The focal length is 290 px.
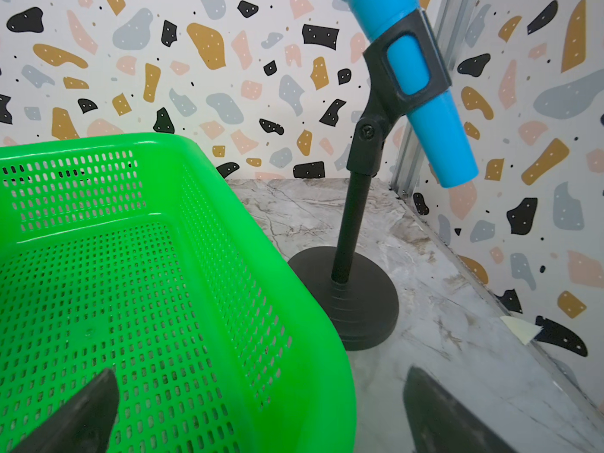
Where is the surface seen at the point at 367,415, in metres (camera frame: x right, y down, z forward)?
(0.043, 0.123, 0.214)

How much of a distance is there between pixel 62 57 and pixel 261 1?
0.28 metres

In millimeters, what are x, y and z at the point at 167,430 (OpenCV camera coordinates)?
(-87, 122, 178)

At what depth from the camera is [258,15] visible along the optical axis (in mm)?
387

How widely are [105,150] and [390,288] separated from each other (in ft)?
1.08

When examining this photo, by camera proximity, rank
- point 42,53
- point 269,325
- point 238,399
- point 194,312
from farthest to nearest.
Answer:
point 42,53, point 194,312, point 238,399, point 269,325

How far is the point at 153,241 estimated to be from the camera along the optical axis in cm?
31.2

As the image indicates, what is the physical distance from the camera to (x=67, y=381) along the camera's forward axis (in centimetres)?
18.9

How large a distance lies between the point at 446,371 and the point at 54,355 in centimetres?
30.7

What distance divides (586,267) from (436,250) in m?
0.12

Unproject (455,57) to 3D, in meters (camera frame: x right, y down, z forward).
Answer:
(0.215, -0.227, 0.444)

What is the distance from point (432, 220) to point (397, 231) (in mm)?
134

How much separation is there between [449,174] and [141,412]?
0.25 meters

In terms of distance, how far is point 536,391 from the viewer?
25.0cm

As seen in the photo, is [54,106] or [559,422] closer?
[559,422]

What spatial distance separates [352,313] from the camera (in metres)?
0.26

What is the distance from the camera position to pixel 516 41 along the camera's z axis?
0.37 meters

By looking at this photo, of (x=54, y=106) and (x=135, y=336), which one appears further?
(x=54, y=106)

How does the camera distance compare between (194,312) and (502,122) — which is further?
(502,122)

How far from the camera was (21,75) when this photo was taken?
13.88 inches

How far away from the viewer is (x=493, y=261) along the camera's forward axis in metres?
0.40

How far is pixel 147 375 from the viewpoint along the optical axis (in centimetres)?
20.1

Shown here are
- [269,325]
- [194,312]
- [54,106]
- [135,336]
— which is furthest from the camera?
[54,106]
